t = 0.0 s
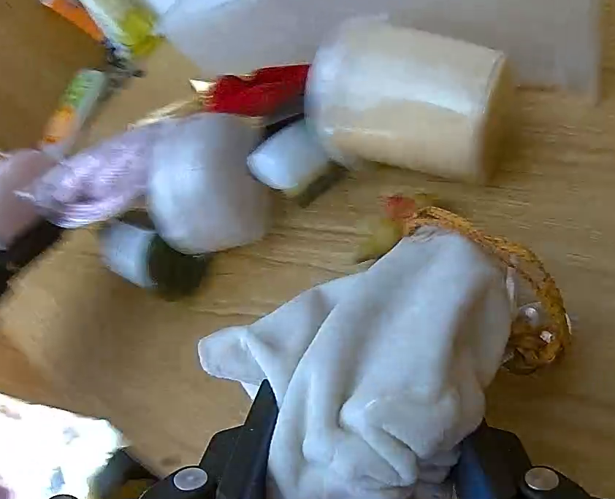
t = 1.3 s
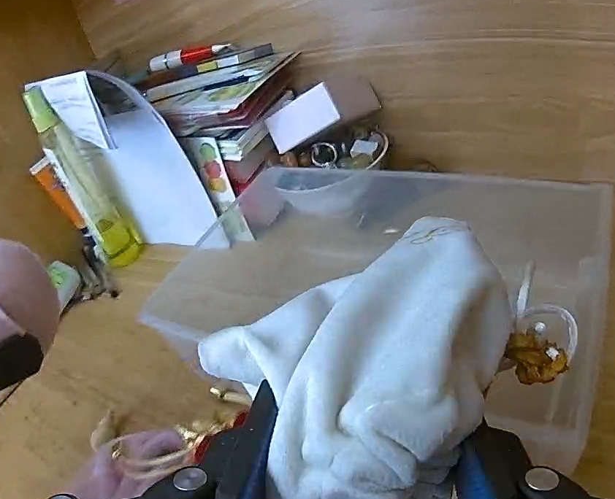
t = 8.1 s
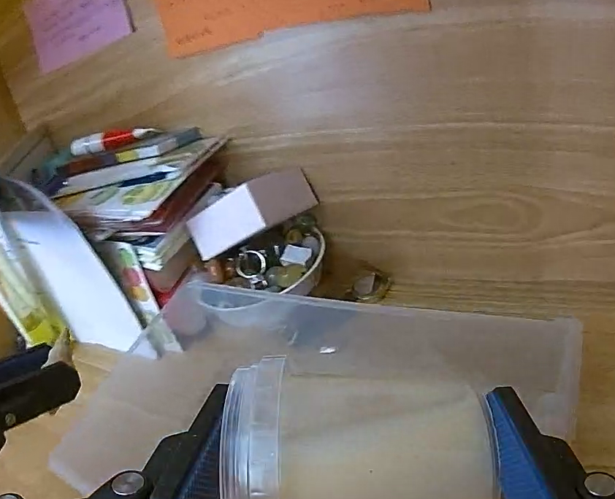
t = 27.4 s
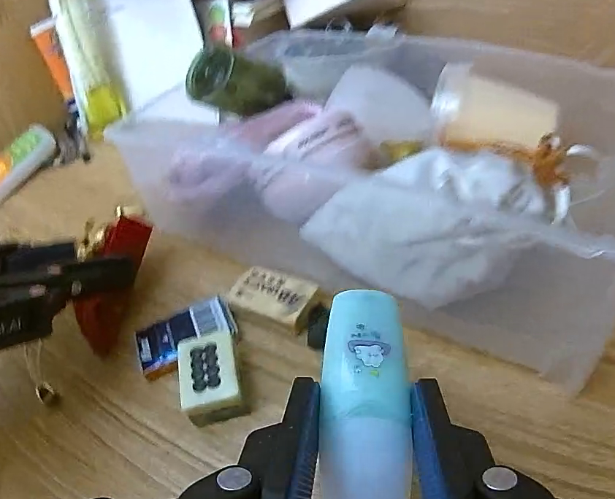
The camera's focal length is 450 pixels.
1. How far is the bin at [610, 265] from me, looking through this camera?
10.3 cm
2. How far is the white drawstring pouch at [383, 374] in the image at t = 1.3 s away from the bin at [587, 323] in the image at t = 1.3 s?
13.5 cm
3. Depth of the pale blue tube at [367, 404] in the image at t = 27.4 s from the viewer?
10.7 cm
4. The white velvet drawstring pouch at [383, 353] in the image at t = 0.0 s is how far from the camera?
9.0 cm
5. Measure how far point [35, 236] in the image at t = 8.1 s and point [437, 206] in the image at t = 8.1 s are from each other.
33.8 cm
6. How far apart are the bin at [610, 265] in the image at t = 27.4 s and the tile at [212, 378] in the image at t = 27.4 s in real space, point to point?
14.4 cm
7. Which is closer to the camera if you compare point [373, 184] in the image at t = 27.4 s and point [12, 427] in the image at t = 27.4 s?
point [373, 184] in the image at t = 27.4 s
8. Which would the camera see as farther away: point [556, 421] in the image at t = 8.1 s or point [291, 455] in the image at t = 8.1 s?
point [556, 421] in the image at t = 8.1 s
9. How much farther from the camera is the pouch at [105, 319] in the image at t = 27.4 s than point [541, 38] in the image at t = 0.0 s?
5.6 cm
